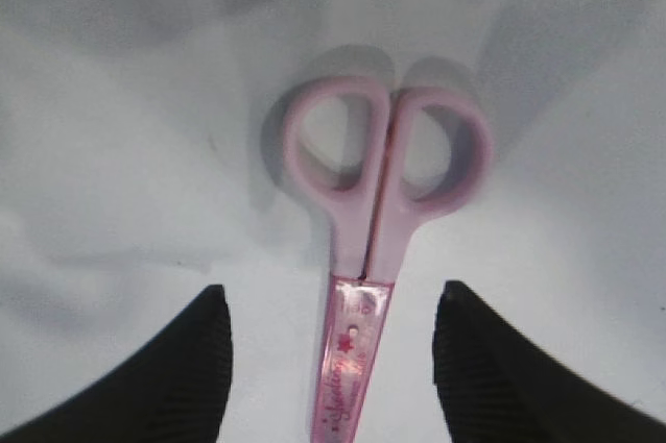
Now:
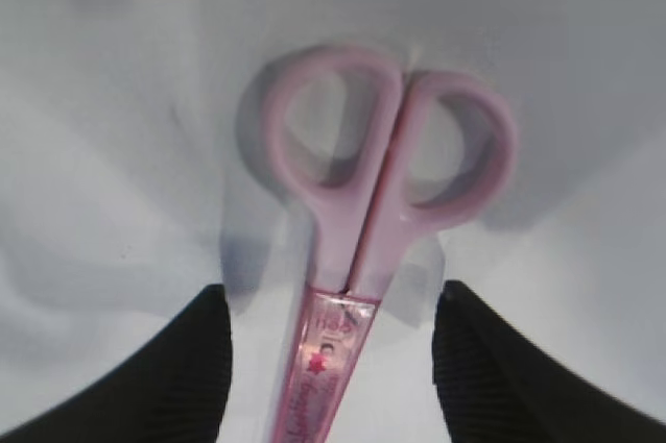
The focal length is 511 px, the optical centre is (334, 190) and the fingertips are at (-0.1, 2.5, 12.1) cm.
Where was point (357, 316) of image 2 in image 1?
[375, 298]
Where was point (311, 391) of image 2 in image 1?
[343, 368]
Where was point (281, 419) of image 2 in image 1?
[320, 395]
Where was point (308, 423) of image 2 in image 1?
[343, 399]
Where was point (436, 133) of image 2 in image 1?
[424, 138]
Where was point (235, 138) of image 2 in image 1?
[259, 154]
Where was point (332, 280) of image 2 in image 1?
[351, 269]
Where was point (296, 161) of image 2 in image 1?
[312, 171]
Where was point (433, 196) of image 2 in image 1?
[428, 191]
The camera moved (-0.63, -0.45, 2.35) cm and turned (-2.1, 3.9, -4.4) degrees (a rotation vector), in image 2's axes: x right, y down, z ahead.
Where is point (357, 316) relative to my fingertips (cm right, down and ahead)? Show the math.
In image 1: (375, 298)
Lens distortion: small
Without the rotation = (375, 298) rotated by (2.1, -3.9, 4.4) degrees = (332, 280)
Parallax in y = 280 - 316 = -36 px
Pixels from centre = 280 - 190 = 90 px
Depth = (focal length · move down - pixels from centre · move ahead) / parallax = (511 · (-0.45) - 90 · 2.35) / (-36) = (-229.95 - 211.5) / (-36) = -441.45 / (-36) = 12.3 cm
Right of the camera = (x - centre x) · depth / focal length = (357 - 334) · 12.3 / 511 = 0.6 cm
Down from the camera = (y - centre y) · depth / focal length = (316 - 190) · 12.3 / 511 = 3.0 cm
Offset = (right, down, depth) - fingertips = (0.6, 3.0, 12.3) - (-0.1, 2.5, 12.1) = (0.7, 0.5, 0.2) cm
Between the fingers? yes
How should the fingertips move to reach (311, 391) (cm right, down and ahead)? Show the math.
In image 1: (343, 368)
Lens distortion: small
Without the rotation = (343, 368) rotated by (2.1, -3.9, 4.4) degrees = (295, 346)
Parallax in y = 346 - 391 = -45 px
Pixels from centre = 346 - 190 = 156 px
Depth = (focal length · move down - pixels from centre · move ahead) / parallax = (511 · (-0.45) - 156 · 2.35) / (-45) = (-229.95 - 366.6) / (-45) = -596.55 / (-45) = 13.3 cm
Right of the camera = (x - centre x) · depth / focal length = (311 - 334) · 13.3 / 511 = -0.6 cm
Down from the camera = (y - centre y) · depth / focal length = (391 - 190) · 13.3 / 511 = 5.2 cm
Offset = (right, down, depth) - fingertips = (-0.6, 5.2, 13.3) - (-0.1, 2.5, 12.1) = (-0.5, 2.7, 1.2) cm
Between the fingers? no
